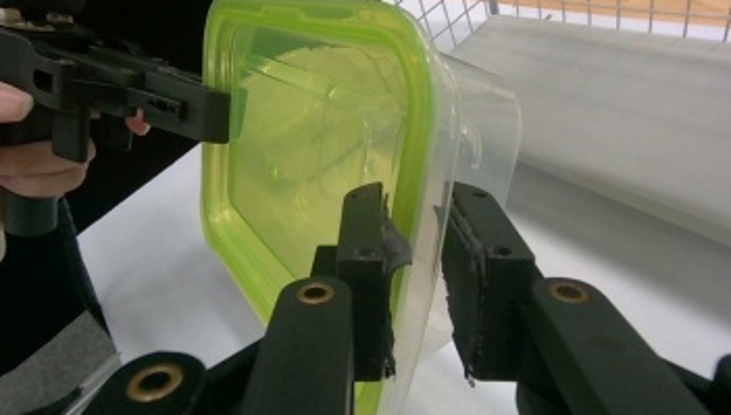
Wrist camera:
What is the depth value of the spot at pixel (550, 411)?
1: 64 mm
2: 124 mm
-> 1
Which is at a greater distance from the camera, the spot at pixel (205, 109) or the spot at pixel (513, 343)?
1: the spot at pixel (205, 109)
2: the spot at pixel (513, 343)
-> 1
Does the gap between the lens and the spot at pixel (698, 34) exceed 100 mm?
1: No
2: Yes
-> 2
Depth-wise, how much farther is the spot at pixel (727, 182) than the spot at pixel (169, 78)?
1: 86 mm
2: 21 mm
3: 42 mm
-> 3
